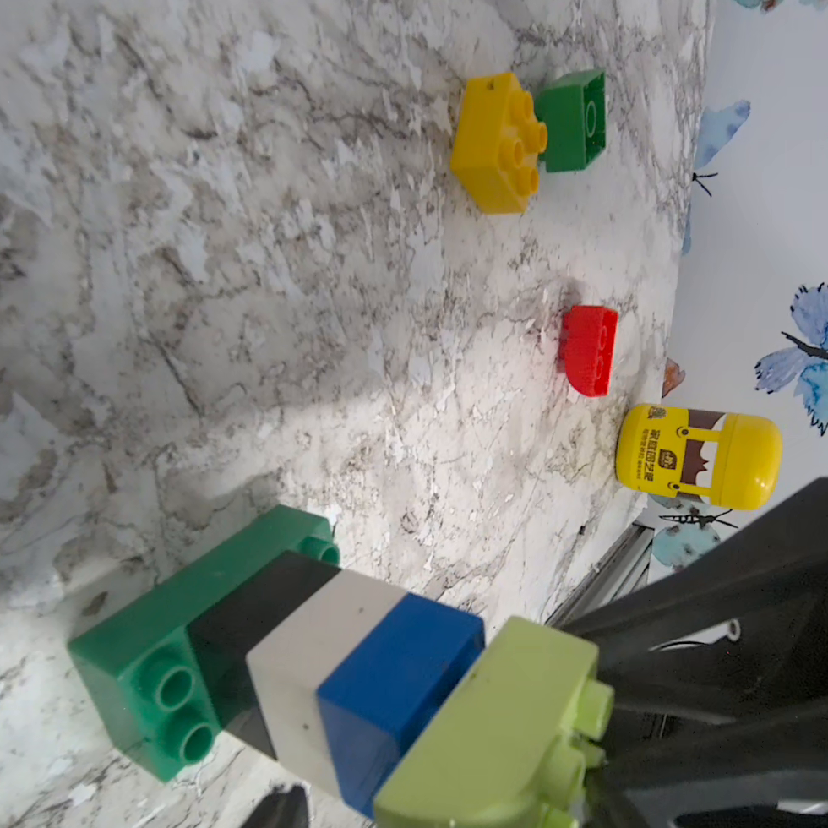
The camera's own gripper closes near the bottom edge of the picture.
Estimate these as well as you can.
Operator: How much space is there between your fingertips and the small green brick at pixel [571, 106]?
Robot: 266 mm
